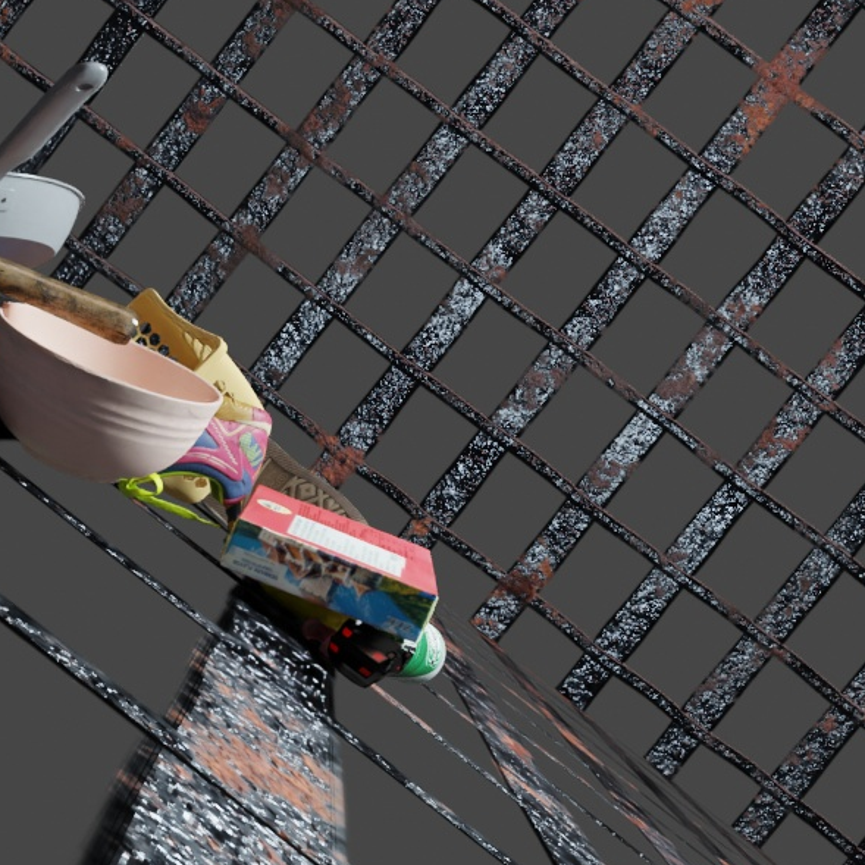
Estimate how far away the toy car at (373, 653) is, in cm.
92.0
